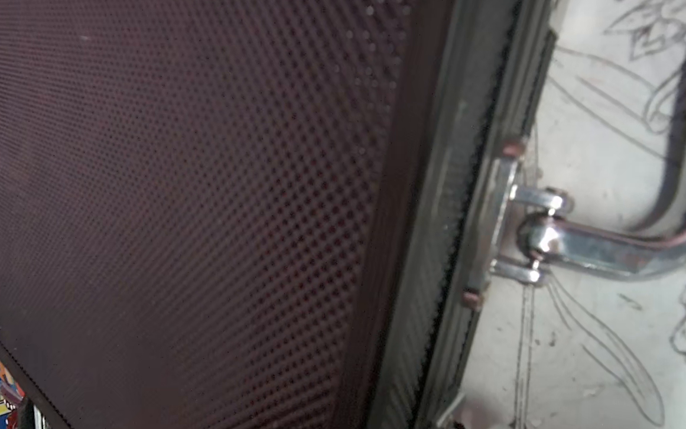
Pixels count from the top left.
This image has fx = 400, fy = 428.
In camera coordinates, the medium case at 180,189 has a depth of 3.6 inches.
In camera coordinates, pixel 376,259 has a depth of 2.6 inches.
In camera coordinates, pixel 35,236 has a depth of 5.5 inches.
